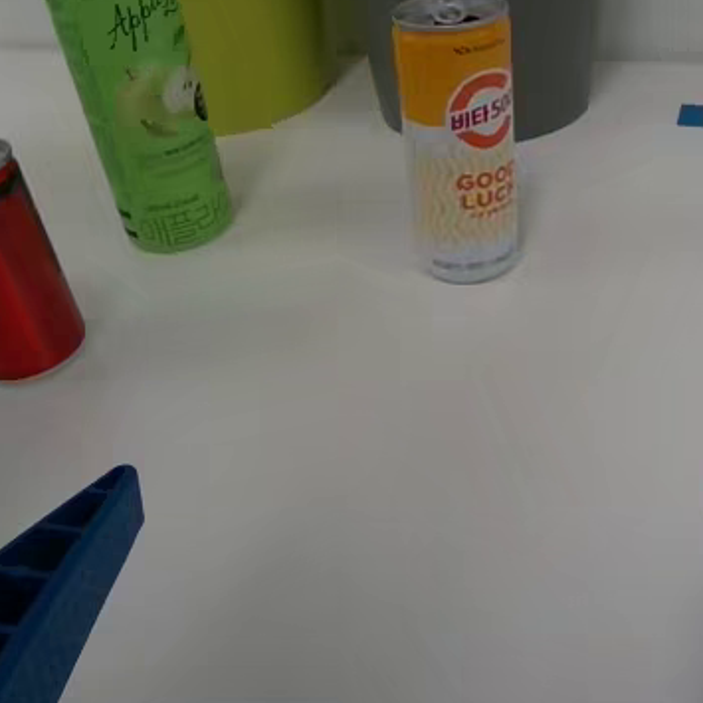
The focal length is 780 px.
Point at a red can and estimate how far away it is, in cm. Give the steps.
Pixel: (12, 303)
Opposite edges: (19, 167), (19, 379)
Size in the image = 379 - 167 = 212 px
Real size ≈ 9.9 cm
Depth = focal length · real size / size in the image = 780 · 9.9 / 212 = 36.4 cm
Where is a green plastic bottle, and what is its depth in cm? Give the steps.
Pixel: (111, 0)
Opposite edges: (71, 67), (185, 28)
Size in the image = √((185 - 71)² + (67 - 28)²) = 120 px
Real size ≈ 6.0 cm
Depth = focal length · real size / size in the image = 780 · 6.0 / 120 = 39.0 cm
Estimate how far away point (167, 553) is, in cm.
27.8
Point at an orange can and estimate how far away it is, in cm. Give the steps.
Pixel: (454, 70)
Opposite edges: (406, 139), (511, 135)
Size in the image = √((511 - 406)² + (139 - 135)²) = 105 px
Real size ≈ 4.9 cm
Depth = focal length · real size / size in the image = 780 · 4.9 / 105 = 36.4 cm
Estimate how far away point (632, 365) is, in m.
0.336
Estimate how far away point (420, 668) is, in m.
0.235
